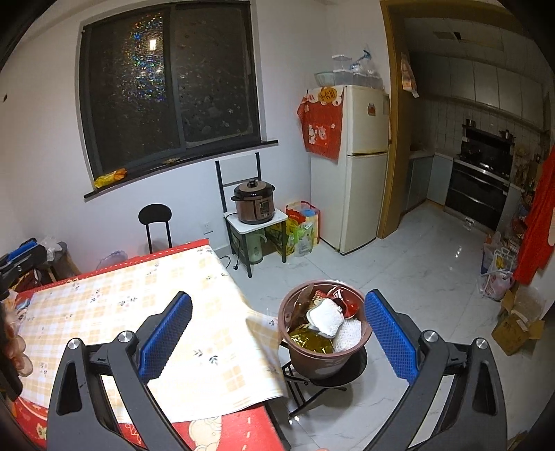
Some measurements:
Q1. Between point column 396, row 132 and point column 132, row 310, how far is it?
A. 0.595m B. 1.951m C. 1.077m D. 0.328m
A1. B

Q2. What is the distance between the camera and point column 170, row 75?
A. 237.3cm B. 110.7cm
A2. B

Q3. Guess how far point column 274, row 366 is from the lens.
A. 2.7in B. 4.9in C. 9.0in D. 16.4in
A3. D

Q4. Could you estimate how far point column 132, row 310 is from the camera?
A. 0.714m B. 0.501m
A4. B

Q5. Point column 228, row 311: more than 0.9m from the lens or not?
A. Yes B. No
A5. B

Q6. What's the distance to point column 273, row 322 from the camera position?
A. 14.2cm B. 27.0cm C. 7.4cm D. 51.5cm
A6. D

